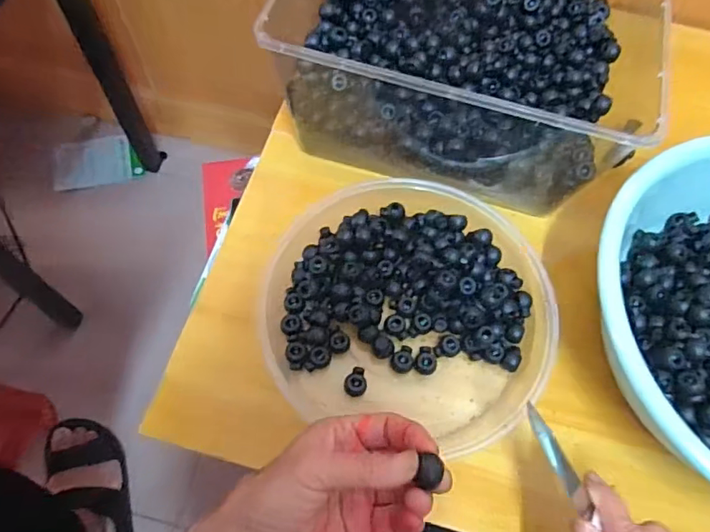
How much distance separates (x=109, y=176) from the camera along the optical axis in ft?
3.564

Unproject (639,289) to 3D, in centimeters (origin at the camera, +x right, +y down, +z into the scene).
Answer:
(23.5, 1.9, 43.8)

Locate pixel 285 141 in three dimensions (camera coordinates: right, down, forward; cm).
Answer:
(-7.0, -12.5, 53.3)

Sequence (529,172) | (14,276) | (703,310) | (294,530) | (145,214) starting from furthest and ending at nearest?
(145,214) → (14,276) → (529,172) → (703,310) → (294,530)

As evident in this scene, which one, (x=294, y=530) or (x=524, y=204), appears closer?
(x=294, y=530)

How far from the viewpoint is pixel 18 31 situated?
915 millimetres

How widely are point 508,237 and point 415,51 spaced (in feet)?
0.622

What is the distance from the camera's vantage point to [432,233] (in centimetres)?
45.5

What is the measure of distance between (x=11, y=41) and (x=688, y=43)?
1.015 m

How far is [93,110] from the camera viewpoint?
43.80 inches

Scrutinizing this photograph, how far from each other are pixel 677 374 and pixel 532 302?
0.115 meters

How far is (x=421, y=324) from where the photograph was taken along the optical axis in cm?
43.4

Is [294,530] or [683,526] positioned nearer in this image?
[294,530]

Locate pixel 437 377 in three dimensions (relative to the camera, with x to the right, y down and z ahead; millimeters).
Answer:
(67, 90, 429)

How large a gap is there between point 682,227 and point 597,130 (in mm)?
167

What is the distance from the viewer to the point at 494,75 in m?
0.481

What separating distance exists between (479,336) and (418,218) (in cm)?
11.6

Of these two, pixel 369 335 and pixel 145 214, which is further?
pixel 145 214

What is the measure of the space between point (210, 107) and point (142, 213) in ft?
0.858

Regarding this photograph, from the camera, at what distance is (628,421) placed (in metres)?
0.412

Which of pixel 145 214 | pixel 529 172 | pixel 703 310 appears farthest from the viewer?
pixel 145 214

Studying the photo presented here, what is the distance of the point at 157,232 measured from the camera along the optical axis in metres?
1.113

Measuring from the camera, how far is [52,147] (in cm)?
104.7
